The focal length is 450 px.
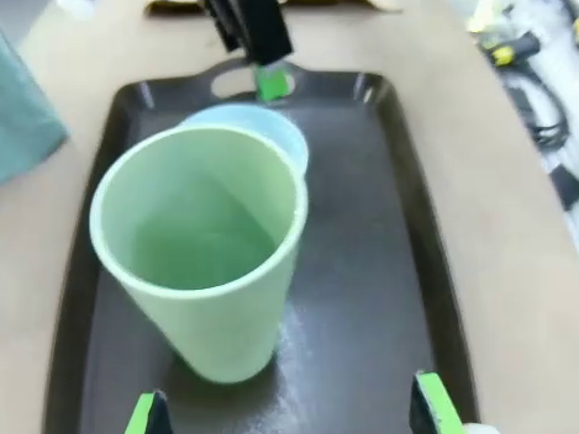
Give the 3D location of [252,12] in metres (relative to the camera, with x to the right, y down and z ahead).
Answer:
(-0.022, -0.130, 0.266)

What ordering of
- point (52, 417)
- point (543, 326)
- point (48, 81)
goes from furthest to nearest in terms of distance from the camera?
point (48, 81)
point (543, 326)
point (52, 417)

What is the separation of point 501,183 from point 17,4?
10.525 feet

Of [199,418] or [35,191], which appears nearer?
[199,418]

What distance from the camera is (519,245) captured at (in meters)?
0.37

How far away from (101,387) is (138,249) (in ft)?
0.45

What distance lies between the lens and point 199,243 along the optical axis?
0.838 ft

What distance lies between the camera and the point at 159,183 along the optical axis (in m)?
0.21

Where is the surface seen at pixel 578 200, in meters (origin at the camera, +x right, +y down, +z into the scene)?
(0.435, -0.030, 0.579)

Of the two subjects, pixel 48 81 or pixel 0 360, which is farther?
pixel 48 81

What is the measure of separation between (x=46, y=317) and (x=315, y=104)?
32.4 centimetres

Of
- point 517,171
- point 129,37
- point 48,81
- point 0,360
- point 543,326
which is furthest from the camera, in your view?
point 129,37

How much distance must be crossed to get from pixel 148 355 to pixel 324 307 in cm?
13.1

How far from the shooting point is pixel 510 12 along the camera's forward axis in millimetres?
829

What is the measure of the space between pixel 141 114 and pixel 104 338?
0.792 feet

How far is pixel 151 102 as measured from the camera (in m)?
0.44

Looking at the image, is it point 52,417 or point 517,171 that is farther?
point 517,171

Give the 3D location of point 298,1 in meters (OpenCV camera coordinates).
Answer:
(0.015, -0.307, 0.590)

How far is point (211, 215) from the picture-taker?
242 millimetres

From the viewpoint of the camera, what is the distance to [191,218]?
23.8cm

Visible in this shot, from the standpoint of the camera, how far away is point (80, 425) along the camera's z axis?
26.1 cm

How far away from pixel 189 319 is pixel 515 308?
0.28m

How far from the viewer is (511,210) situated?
0.39 meters
